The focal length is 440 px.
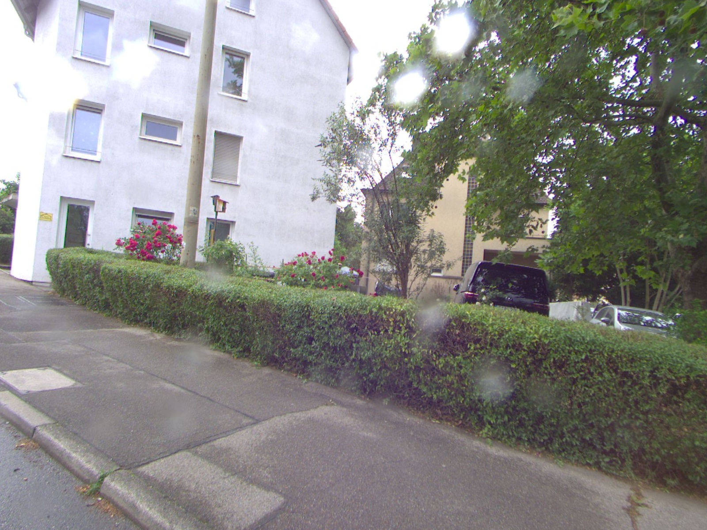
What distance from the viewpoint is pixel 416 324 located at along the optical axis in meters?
4.27

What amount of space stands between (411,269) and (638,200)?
3.35m

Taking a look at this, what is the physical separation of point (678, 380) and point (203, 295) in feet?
17.8

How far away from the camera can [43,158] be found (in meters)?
12.3

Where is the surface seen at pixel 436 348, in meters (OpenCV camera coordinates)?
(0.81, 0.79, 4.25)

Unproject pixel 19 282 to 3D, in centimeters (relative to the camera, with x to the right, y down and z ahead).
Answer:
(-949, 50, 1228)

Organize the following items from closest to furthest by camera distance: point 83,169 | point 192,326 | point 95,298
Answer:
point 192,326 → point 95,298 → point 83,169

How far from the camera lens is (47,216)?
12085mm

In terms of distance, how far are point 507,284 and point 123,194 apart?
36.1 feet

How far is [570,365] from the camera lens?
3470mm

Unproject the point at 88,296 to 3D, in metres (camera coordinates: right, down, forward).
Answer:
(-5.33, 0.61, 8.70)

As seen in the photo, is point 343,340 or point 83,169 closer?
point 343,340

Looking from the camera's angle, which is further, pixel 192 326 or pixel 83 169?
pixel 83 169

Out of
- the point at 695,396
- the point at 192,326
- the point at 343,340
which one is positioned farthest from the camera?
the point at 192,326

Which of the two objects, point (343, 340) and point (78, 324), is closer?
point (343, 340)

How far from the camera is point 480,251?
26.2 m

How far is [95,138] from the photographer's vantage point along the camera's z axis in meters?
13.0

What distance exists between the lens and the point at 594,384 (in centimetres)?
338

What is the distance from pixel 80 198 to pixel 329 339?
1093 cm

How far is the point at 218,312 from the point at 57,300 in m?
5.92

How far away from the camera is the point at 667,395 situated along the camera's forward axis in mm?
3156

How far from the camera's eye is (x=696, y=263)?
778 cm

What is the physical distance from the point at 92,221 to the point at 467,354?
12.5m
